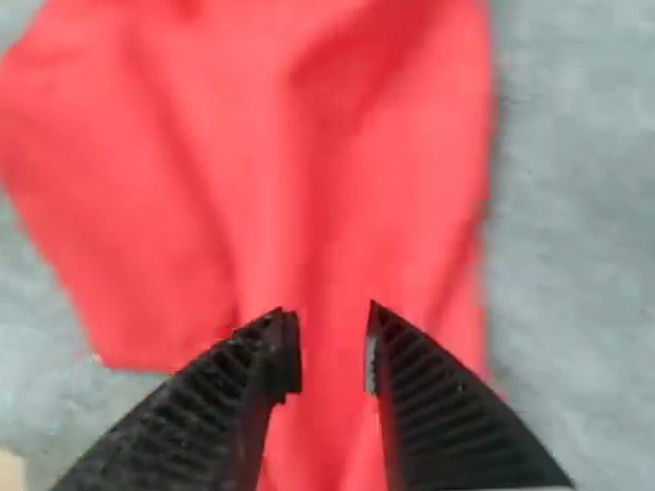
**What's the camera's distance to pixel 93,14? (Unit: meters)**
0.23 m.

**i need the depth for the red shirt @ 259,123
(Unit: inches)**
It's about 9 in away.

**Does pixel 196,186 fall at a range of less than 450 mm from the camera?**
Yes.

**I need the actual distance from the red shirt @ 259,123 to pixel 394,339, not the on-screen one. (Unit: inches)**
Around 5 in, point to point.

